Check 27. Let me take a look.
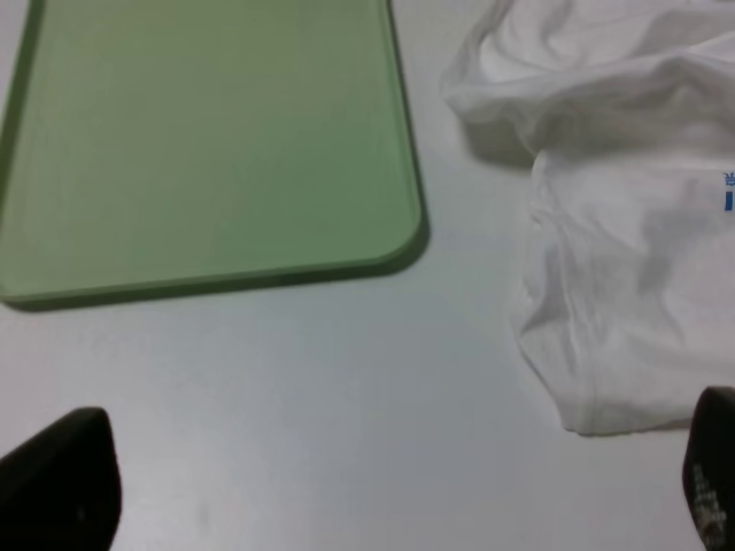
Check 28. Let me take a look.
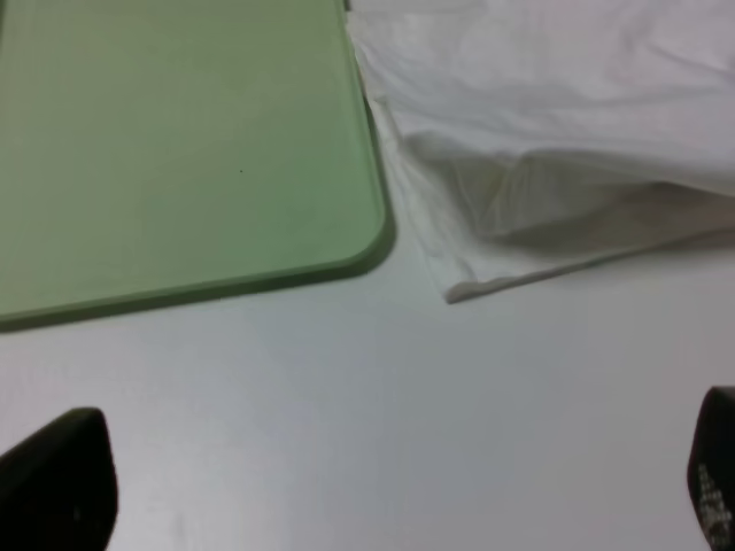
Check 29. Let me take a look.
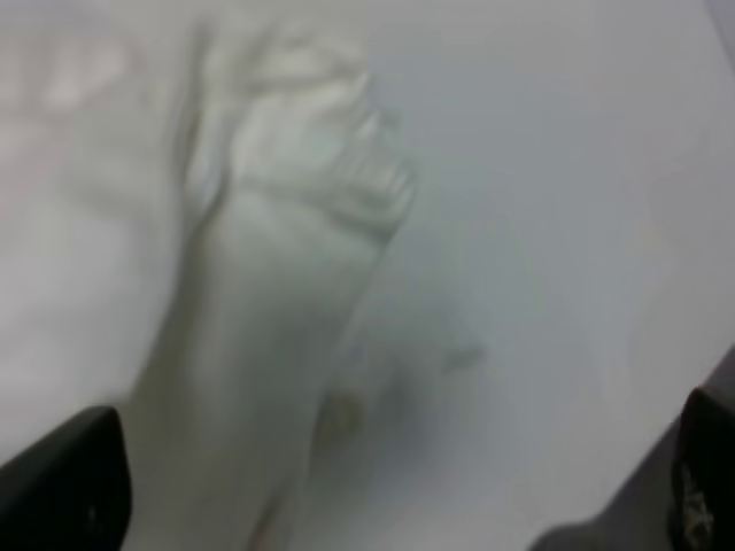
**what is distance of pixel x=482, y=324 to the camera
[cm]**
38.6

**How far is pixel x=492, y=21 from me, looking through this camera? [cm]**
43.7

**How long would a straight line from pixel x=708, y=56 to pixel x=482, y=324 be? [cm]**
30.3

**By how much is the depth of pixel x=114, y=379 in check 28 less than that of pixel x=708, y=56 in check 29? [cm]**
14.6

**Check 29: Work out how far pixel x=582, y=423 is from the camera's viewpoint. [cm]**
41.0

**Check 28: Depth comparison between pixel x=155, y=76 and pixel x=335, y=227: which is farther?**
pixel x=155, y=76

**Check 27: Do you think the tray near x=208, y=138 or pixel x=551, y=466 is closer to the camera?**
pixel x=551, y=466

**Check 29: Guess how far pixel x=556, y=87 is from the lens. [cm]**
45.2

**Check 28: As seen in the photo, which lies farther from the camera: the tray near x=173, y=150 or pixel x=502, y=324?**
tray near x=173, y=150

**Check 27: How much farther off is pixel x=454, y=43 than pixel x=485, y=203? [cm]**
6.9

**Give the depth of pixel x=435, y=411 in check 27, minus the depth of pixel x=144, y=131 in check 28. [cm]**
-10.0

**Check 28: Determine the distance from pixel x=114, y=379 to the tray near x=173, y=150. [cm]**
15.6

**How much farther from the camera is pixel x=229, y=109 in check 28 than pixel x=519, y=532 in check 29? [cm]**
9.7

